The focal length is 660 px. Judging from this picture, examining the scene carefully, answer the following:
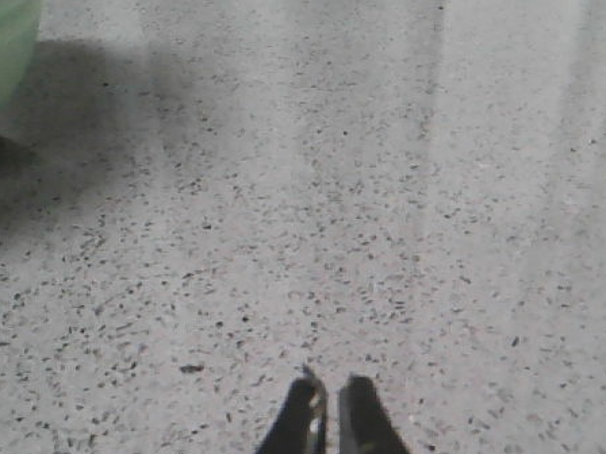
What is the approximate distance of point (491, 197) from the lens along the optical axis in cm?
23.9

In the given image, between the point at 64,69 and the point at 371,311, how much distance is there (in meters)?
0.232

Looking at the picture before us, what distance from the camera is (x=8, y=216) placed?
236 mm

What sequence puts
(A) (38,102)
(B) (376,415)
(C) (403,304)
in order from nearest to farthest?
(B) (376,415) → (C) (403,304) → (A) (38,102)

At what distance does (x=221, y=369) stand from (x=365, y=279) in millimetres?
55

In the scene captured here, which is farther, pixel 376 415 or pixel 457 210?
pixel 457 210

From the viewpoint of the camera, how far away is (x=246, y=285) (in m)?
0.202

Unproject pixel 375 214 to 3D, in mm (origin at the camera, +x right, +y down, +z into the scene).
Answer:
(26, -5, 233)

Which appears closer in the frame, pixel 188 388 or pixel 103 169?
pixel 188 388

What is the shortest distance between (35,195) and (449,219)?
150 mm

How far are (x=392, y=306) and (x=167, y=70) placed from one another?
0.670 feet

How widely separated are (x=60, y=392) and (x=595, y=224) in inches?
6.91

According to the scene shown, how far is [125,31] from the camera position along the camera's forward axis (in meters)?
0.390

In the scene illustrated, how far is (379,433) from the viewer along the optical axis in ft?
0.301

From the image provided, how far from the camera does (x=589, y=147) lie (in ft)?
0.878

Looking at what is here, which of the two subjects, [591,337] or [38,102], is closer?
[591,337]

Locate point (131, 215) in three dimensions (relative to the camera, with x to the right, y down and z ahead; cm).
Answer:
(-6.0, -0.4, 23.5)

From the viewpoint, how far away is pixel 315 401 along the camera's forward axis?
0.333 ft

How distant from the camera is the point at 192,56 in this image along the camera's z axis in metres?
0.359

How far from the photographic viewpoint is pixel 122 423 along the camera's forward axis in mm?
161

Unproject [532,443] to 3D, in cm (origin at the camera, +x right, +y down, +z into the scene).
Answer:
(5.4, 5.1, 15.3)

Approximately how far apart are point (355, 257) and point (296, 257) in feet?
0.062

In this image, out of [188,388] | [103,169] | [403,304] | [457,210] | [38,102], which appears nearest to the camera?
[188,388]
